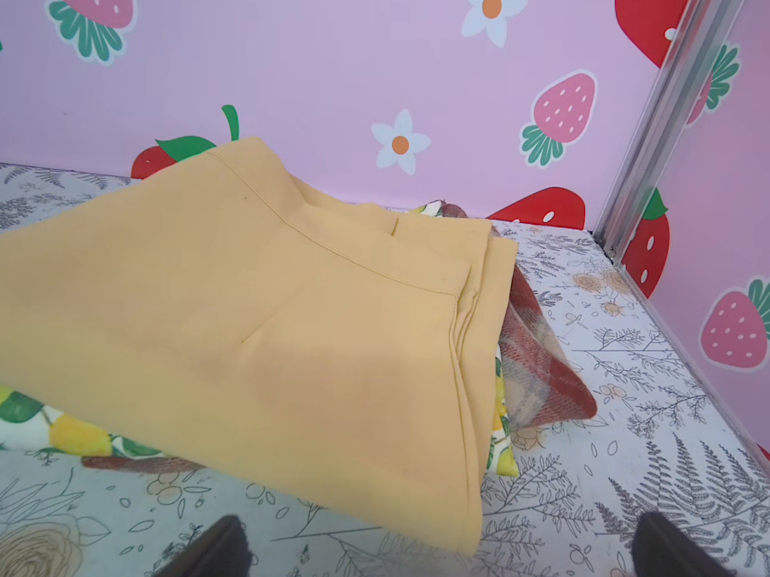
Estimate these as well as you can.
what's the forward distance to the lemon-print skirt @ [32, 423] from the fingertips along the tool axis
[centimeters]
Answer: approx. 6.1 centimeters
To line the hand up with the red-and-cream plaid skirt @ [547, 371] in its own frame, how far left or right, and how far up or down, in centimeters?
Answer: 7.1 centimeters right, 5.9 centimeters down
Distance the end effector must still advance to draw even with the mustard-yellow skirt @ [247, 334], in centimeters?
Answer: approx. 9.7 centimeters
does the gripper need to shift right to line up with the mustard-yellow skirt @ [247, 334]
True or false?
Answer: false
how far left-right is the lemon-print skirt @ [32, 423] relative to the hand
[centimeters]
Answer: 15.8 centimeters left
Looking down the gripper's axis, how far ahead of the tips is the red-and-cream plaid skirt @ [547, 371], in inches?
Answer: approx. 5.9 inches
